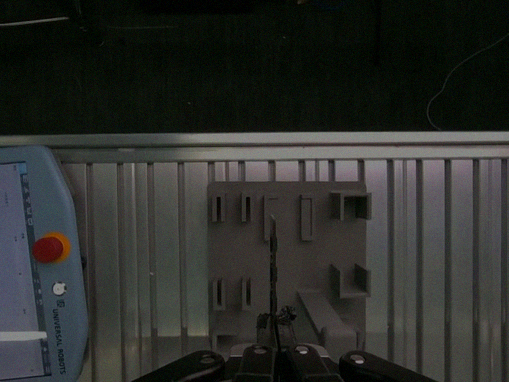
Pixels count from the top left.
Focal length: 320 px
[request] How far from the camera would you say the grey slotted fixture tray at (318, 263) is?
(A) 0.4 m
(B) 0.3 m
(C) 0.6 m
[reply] (A) 0.4 m
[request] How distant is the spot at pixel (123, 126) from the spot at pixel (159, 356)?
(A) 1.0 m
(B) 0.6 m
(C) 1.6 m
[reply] (A) 1.0 m
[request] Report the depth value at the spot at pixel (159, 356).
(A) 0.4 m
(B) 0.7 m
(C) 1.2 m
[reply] (A) 0.4 m
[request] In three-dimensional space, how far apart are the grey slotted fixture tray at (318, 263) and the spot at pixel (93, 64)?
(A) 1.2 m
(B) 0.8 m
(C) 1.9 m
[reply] (A) 1.2 m
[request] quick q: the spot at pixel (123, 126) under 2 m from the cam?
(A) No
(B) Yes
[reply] (B) Yes
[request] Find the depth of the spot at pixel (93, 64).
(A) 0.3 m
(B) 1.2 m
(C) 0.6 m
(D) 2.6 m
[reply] (B) 1.2 m
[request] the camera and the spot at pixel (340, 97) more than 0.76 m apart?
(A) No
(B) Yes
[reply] (B) Yes
